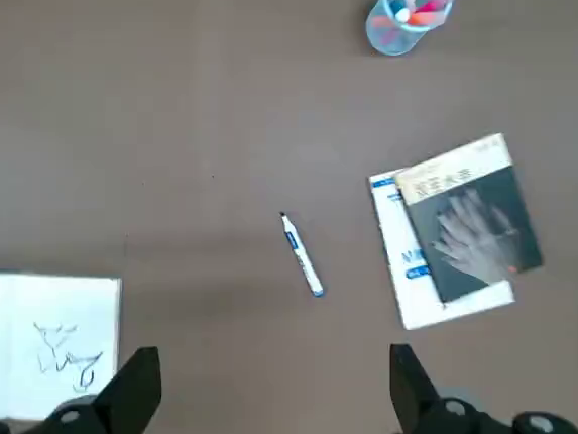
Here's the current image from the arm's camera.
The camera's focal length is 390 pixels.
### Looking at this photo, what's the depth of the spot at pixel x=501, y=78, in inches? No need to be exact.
23 inches from the camera.

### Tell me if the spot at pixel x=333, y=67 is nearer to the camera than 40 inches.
yes

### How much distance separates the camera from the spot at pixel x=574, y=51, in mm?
Somewhere near 578 millimetres.

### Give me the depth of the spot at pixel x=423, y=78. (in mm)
Depth: 577 millimetres.

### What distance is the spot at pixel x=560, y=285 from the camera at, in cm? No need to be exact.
60 centimetres, roughly.

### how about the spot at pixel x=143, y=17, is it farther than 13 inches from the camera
yes

